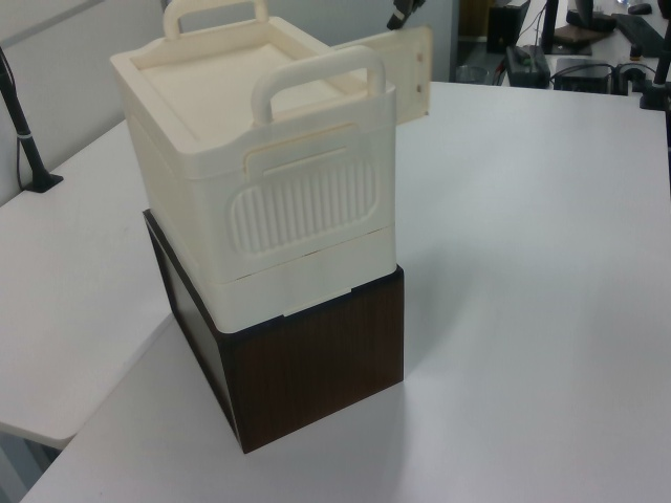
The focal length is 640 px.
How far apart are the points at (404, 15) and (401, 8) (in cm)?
1.1
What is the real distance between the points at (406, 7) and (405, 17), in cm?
3.9
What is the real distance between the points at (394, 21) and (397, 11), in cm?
1.8
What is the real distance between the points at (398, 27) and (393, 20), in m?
0.015
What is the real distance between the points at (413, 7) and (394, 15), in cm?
3.2
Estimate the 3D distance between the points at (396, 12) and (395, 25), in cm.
2.1
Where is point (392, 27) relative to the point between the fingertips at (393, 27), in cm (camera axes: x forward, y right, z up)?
-0.6, -0.2, -0.2
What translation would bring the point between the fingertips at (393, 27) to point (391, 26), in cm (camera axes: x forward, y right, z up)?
-0.6, -0.4, 0.0
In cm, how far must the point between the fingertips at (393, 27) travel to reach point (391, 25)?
1.3
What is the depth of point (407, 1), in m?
0.950
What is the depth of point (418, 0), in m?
0.972
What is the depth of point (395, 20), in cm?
100.7
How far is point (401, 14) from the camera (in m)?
1.004
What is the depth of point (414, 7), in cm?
99.9
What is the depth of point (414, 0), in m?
0.976
